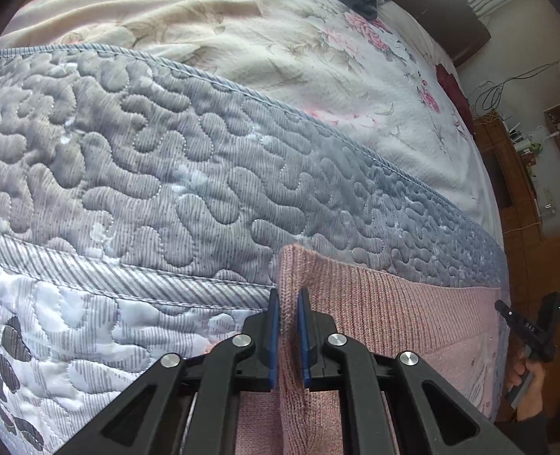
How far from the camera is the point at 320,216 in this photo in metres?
0.19

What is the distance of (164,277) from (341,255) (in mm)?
140

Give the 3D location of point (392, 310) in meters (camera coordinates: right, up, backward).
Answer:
(0.089, -0.066, -0.161)

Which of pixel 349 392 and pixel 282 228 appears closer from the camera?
pixel 349 392

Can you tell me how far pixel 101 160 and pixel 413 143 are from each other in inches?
15.76

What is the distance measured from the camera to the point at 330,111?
228 mm

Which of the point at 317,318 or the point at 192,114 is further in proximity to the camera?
the point at 192,114

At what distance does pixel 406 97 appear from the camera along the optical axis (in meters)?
0.37

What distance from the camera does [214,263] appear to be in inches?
5.12

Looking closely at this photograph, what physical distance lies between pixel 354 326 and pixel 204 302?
99 mm

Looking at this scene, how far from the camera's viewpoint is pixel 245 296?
0.14 m

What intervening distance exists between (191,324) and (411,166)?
33.3 centimetres

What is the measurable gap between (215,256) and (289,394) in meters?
0.09

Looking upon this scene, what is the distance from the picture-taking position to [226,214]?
0.462 feet

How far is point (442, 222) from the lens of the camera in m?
0.30

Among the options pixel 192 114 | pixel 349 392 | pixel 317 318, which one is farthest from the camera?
pixel 192 114

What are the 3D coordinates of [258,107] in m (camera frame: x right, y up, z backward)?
(-0.018, 0.098, -0.173)

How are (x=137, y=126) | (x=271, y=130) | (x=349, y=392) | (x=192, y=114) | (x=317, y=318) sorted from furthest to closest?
(x=271, y=130) → (x=192, y=114) → (x=137, y=126) → (x=317, y=318) → (x=349, y=392)

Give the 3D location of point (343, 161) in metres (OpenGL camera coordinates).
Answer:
(0.061, 0.064, -0.216)

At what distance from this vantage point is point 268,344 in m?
0.07

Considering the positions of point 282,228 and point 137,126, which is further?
point 282,228

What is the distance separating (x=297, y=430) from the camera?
88 millimetres

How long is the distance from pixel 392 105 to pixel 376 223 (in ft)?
0.79
